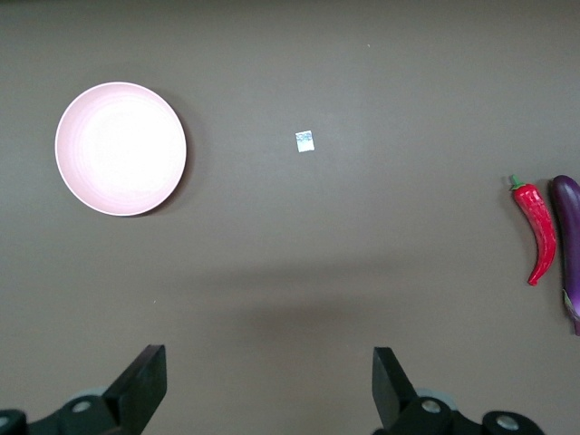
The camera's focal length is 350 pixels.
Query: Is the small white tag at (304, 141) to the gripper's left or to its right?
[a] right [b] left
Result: a
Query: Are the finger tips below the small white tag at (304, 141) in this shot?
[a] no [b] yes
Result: b
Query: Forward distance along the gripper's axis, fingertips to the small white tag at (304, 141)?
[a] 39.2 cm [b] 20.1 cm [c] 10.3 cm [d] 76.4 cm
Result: a
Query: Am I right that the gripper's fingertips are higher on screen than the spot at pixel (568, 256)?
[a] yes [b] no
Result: b
